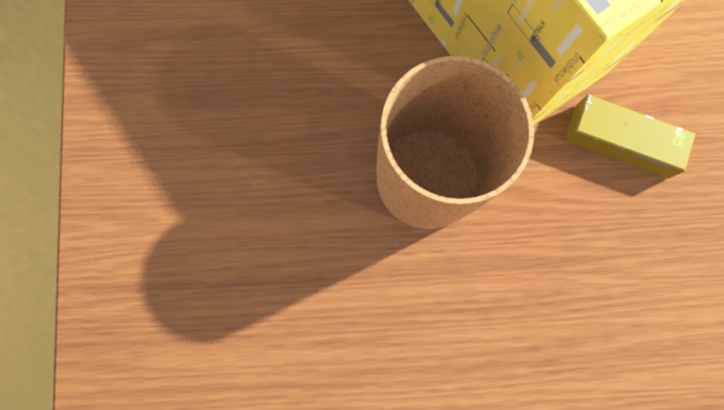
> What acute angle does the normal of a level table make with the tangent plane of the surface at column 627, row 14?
Around 90°.
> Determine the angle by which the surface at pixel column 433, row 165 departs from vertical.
Around 90°.
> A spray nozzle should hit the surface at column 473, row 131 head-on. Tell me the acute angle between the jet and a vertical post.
Around 87°.
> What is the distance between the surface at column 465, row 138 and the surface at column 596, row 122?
Around 6.6 cm.
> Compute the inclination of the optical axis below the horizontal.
Around 79°.
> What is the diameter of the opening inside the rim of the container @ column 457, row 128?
Around 5.5 cm.
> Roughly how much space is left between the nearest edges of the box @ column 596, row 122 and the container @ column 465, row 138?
Around 4.8 cm.
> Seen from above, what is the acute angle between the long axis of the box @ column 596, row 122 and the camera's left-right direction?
Around 21°.
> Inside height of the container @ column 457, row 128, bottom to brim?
Around 8.3 cm.
